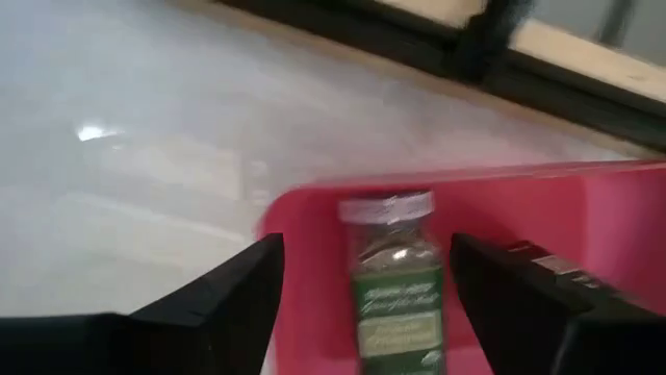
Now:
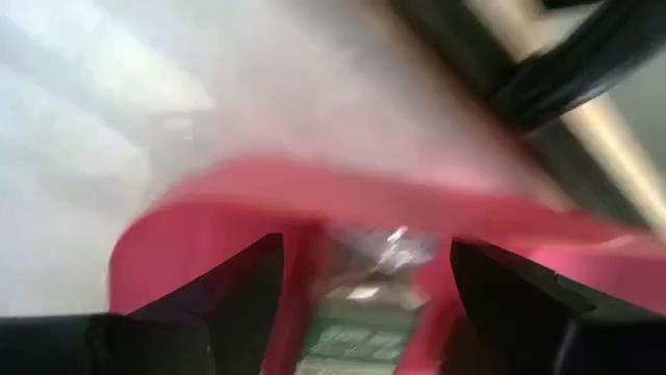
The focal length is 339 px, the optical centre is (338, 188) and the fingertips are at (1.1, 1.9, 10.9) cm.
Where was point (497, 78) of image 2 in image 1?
[442, 50]
